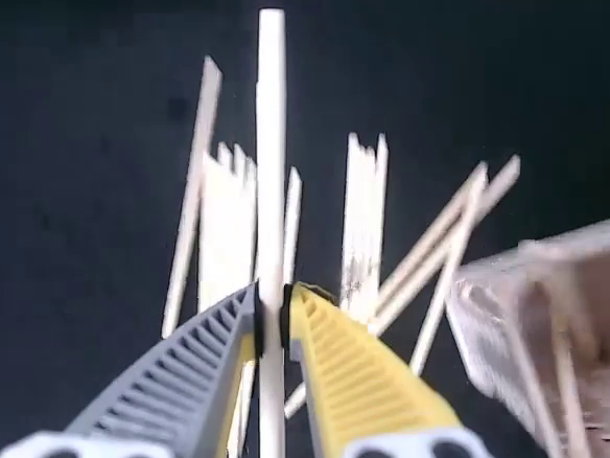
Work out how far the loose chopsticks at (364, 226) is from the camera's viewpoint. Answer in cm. 30.9
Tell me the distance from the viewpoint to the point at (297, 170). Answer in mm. 324
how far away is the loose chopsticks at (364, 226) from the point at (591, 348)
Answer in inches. 5.8
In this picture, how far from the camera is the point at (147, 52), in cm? 35.0
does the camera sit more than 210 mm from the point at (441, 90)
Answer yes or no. Yes
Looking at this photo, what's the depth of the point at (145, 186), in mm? 341
